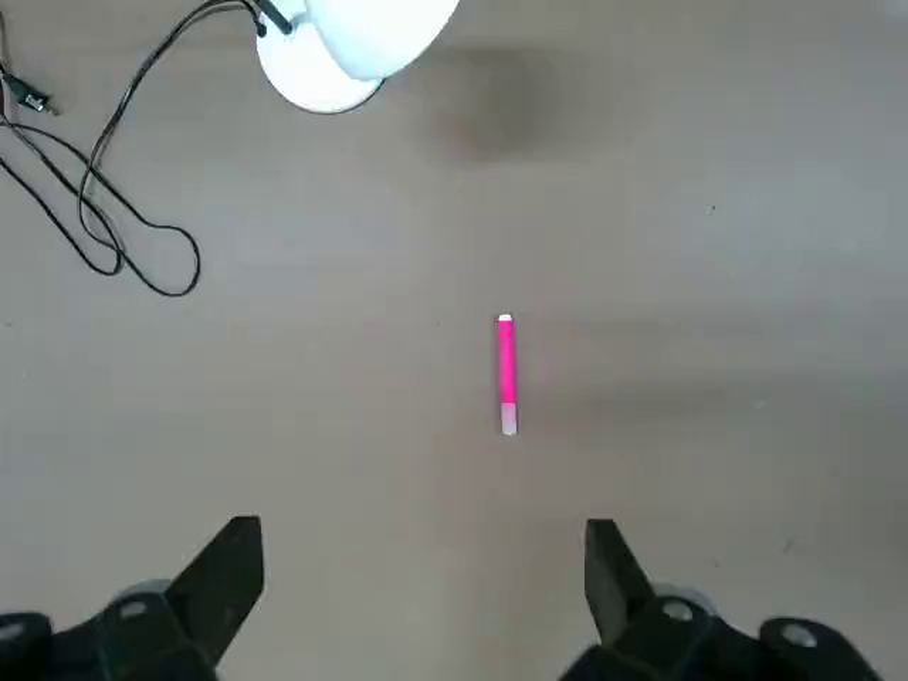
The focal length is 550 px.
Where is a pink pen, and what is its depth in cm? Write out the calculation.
Pixel: (507, 372)
Edge pixels: (505, 314), (509, 434)
Size in the image = √((509 − 505)² + (434 − 314)²) = 120 px
Actual size ≈ 13.4 cm
Distance = focal length × actual size ÷ size in the image = 550 × 13.4 ÷ 120 = 61.4 cm
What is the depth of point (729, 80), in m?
0.569
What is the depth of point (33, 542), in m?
0.650
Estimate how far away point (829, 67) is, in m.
0.565
